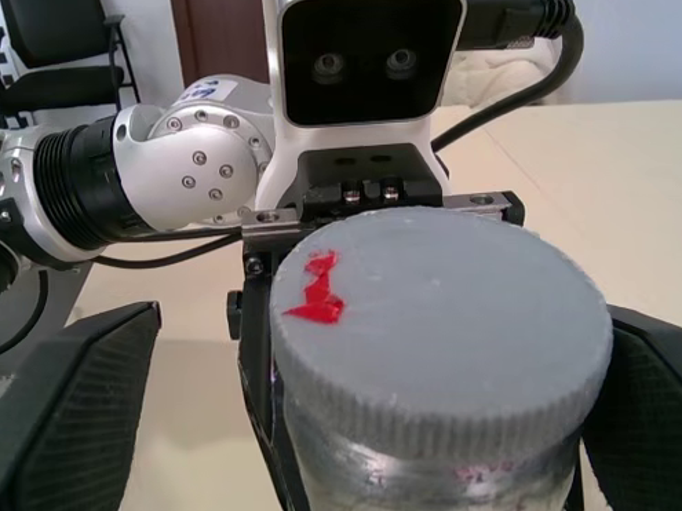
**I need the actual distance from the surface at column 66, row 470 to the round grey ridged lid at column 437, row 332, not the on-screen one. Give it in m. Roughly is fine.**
0.05

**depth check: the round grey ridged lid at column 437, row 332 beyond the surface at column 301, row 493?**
No

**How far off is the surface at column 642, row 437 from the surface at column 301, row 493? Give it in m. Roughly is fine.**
0.06

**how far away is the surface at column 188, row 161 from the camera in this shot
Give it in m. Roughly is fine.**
0.21

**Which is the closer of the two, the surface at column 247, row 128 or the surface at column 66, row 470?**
surface at column 66, row 470

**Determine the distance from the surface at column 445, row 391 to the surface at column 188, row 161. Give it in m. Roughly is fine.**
0.17

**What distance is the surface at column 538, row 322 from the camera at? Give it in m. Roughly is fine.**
0.08

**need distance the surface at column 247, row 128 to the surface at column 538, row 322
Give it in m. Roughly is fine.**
0.16

